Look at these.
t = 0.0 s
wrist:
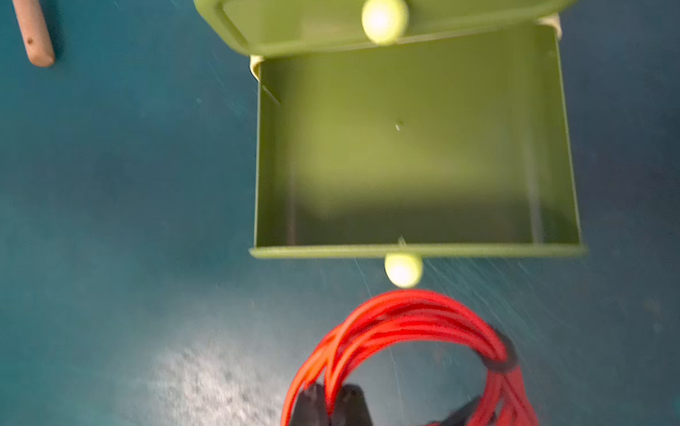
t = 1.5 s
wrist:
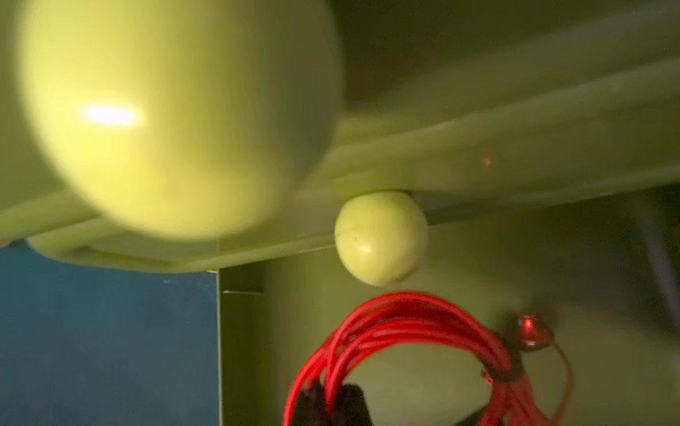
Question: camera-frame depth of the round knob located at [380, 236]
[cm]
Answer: 9.0cm.

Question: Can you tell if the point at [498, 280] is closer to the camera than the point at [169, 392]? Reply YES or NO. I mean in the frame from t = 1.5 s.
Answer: YES.

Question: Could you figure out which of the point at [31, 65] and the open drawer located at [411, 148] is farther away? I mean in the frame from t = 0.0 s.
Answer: The point at [31, 65].

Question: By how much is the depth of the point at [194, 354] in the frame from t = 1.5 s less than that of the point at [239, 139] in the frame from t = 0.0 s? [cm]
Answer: 9.0cm.

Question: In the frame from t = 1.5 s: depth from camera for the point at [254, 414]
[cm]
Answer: 19.2cm.

